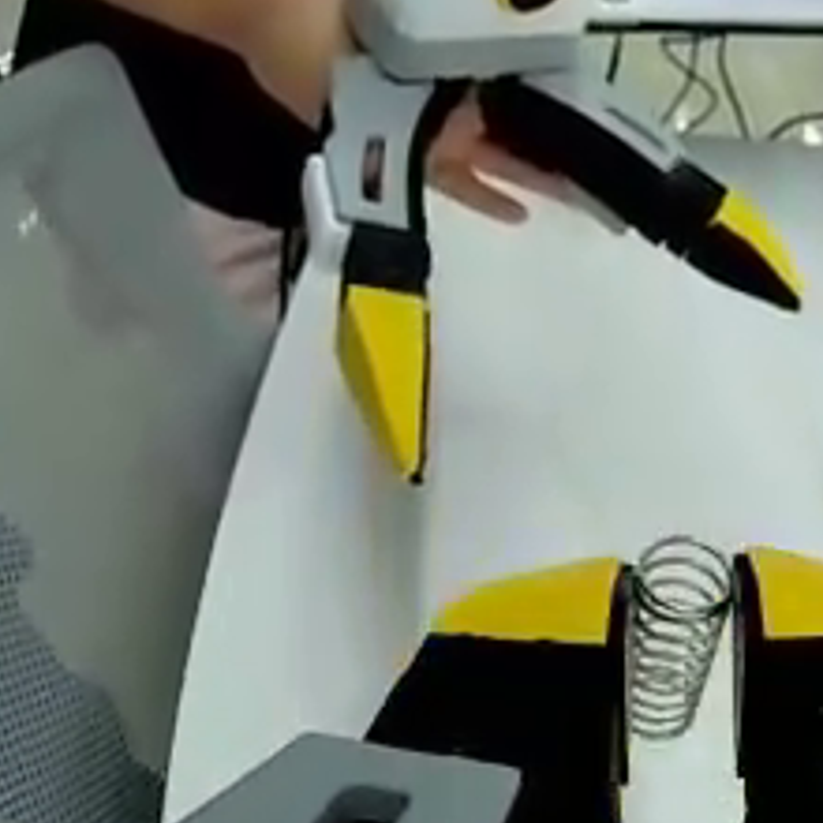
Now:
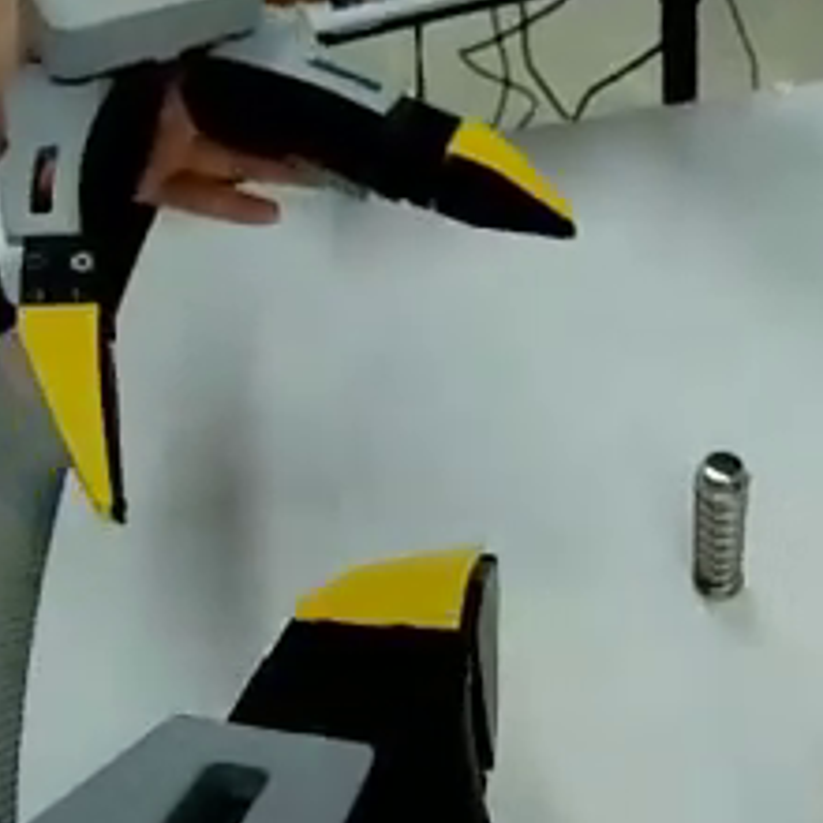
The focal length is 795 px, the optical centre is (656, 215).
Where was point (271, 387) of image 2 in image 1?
[478, 341]
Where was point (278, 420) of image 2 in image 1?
[485, 376]
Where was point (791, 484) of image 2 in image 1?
out of view
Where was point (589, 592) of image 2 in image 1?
hidden
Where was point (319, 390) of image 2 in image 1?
[526, 356]
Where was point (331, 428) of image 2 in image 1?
[537, 395]
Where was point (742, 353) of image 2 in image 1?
out of view
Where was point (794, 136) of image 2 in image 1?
out of view
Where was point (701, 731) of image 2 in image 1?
out of view
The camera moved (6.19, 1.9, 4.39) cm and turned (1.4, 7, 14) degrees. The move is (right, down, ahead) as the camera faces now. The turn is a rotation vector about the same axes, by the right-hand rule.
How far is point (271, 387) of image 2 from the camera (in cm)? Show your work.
Match in image 1: (478, 341)
Lens distortion: too large to triangulate
Depth by eye ≈ 33.4 cm
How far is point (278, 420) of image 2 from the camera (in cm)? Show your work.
Match in image 1: (485, 376)
Lens distortion: too large to triangulate
Depth by eye ≈ 31.2 cm
